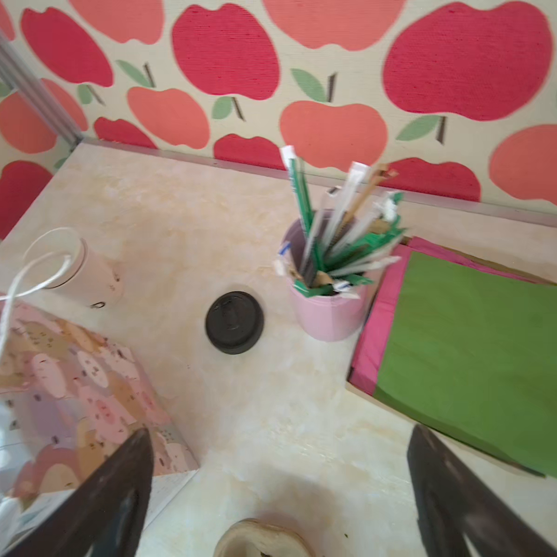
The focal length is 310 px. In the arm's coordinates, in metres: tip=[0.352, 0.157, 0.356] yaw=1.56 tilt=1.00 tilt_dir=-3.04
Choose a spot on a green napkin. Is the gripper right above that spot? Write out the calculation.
Green napkin: pixel (476, 357)
Where the gripper would land: (323, 461)
Offset right in the image ≈ 0.187 m
Offset up in the image ≈ 0.101 m
Image right, in the arm's axes = (cos(yaw), sin(yaw)) = (cos(1.56), sin(1.56)) = (0.011, 1.000)
Image up, in the arm's axes = (-sin(yaw), cos(yaw)) = (-1.000, 0.011)
Move = offset right · image right + offset up · image up = 0.187 · (0.011, 1.000) + 0.101 · (-1.000, 0.011) = (-0.099, 0.188) m
New position = tip + move = (0.352, 0.157) + (-0.099, 0.188) = (0.253, 0.345) m
Distance to move = √((-0.099)² + 0.188²) = 0.212 m
Lined up (within 0.02 m)? 0.212 ≥ 0.02, so no
